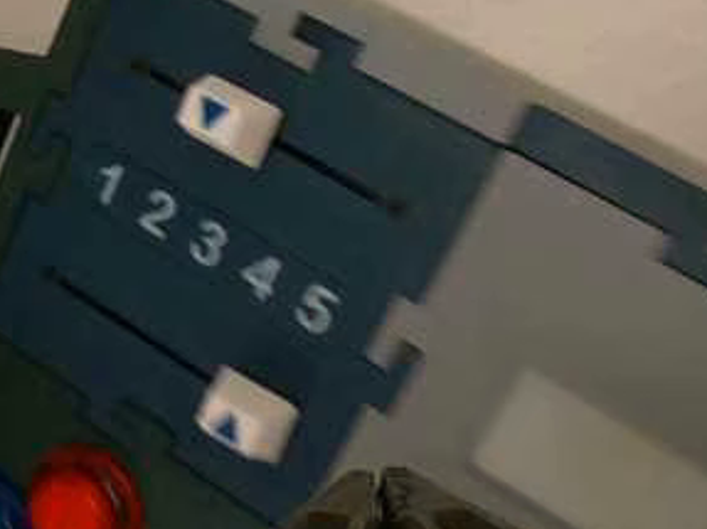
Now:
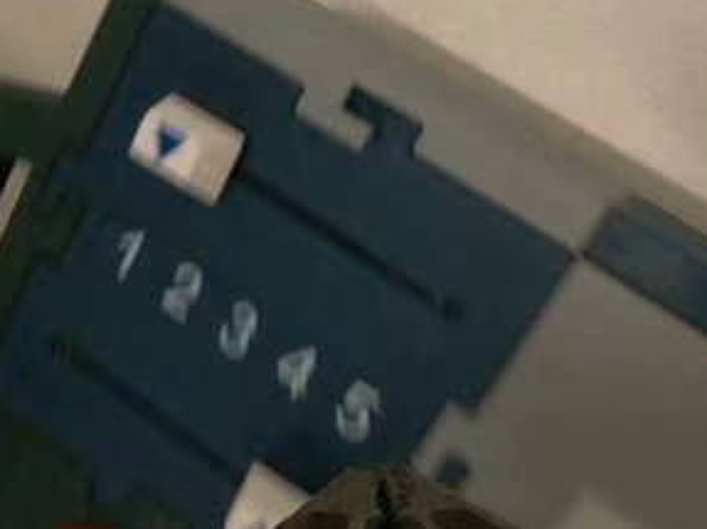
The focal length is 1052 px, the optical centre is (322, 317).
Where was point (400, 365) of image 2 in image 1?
[353, 263]
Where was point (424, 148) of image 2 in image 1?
[363, 64]
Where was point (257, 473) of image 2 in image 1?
[226, 374]
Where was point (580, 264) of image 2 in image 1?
[505, 155]
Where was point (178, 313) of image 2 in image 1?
[154, 236]
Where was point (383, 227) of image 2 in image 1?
[331, 138]
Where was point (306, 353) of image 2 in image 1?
[268, 262]
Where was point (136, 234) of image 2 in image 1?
[115, 168]
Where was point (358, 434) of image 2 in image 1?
[318, 329]
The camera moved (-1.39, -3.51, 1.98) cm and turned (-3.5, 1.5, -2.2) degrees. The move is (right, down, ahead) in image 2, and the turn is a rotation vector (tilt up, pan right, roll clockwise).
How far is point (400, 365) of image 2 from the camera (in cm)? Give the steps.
Match in image 1: (353, 263)
Lens distortion: small
Corrected for the turn = (353, 263) rotated by (3.5, -1.5, 2.2) degrees = (329, 199)
Parallax in y = 199 − 365 = -166 px
Pixels from centre = 199 − 317 = -118 px
Depth = (focal length × move down − pixels from centre × move ahead) ÷ parallax = (1052 × (-3.51) − (-118) × 1.98) ÷ (-166) = (-3692.52 − (-233.64)) ÷ (-166) = -3458.88 ÷ (-166) = 20.8 cm
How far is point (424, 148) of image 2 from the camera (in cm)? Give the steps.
Match in image 1: (363, 64)
Lens distortion: small
Corrected for the turn = (363, 64) rotated by (3.5, -1.5, 2.2) degrees = (347, -4)
Parallax in y = -4 − 148 = -152 px
Pixels from centre = -4 − 317 = -321 px
Depth = (focal length × move down − pixels from centre × move ahead) ÷ parallax = (1052 × (-3.51) − (-321) × 1.98) ÷ (-152) = (-3692.52 − (-635.58)) ÷ (-152) = -3056.94 ÷ (-152) = 20.1 cm
